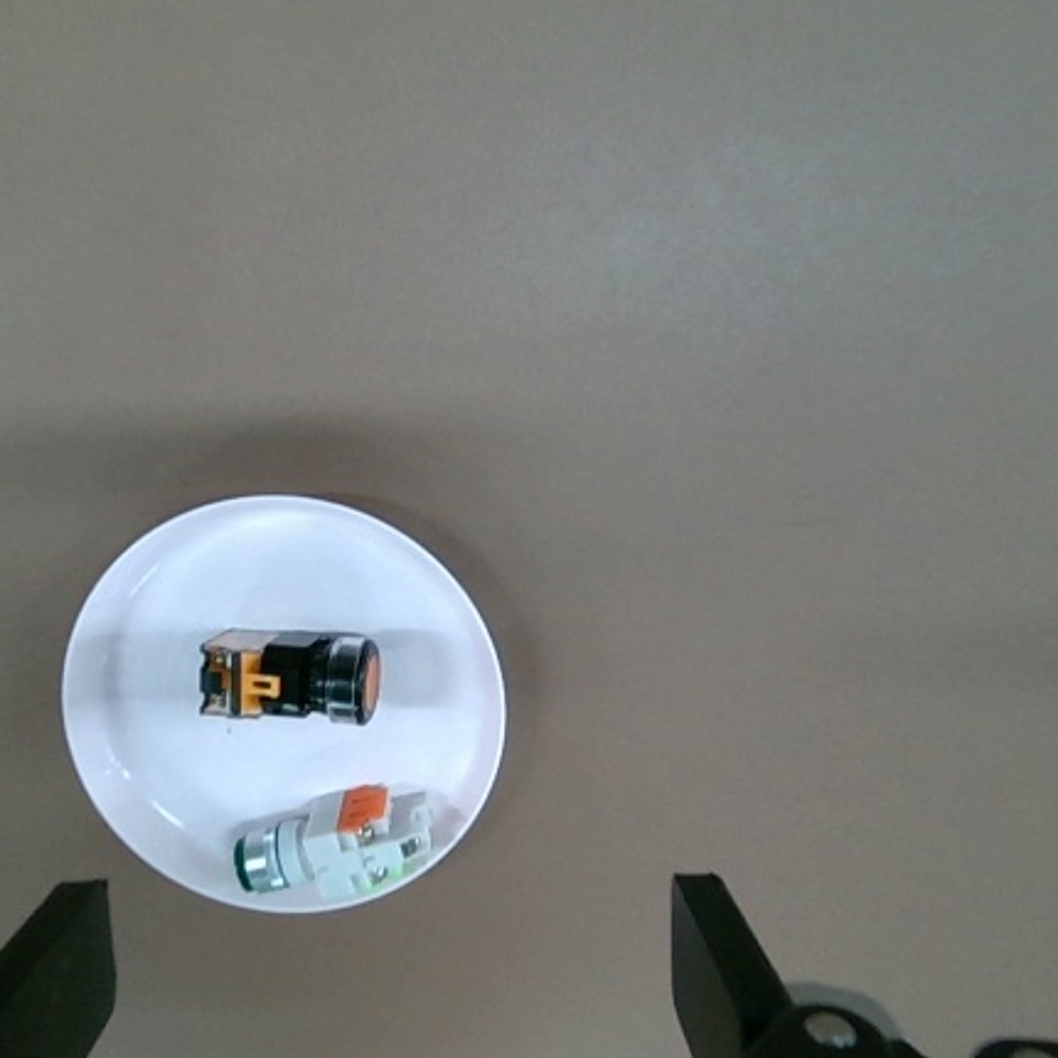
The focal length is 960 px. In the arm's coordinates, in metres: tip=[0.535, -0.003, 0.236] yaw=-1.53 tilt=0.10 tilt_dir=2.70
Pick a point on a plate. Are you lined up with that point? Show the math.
Plate: pixel (183, 783)
Spot straight below the gripper: (446, 582)
Gap right in the picture ≈ -0.117 m
Gap up in the picture ≈ -0.092 m
Picture right, in the arm's axes = (cos(yaw), sin(yaw)) = (cos(-1.53), sin(-1.53)) = (0.041, -0.999)
Picture up, in the arm's axes = (-sin(yaw), cos(yaw)) = (0.999, 0.041)
Move = gap right × picture right + gap up × picture up = -0.117 × (0.041, -0.999) + (-0.092) × (0.999, 0.041) = (-0.097, 0.113) m
New position = tip + move = (0.535, -0.003) + (-0.097, 0.113) = (0.438, 0.110) m
Distance to move = √((-0.097)² + 0.113²) = 0.149 m
Lined up (within 0.02 m)? 0.149 ≥ 0.02, so no
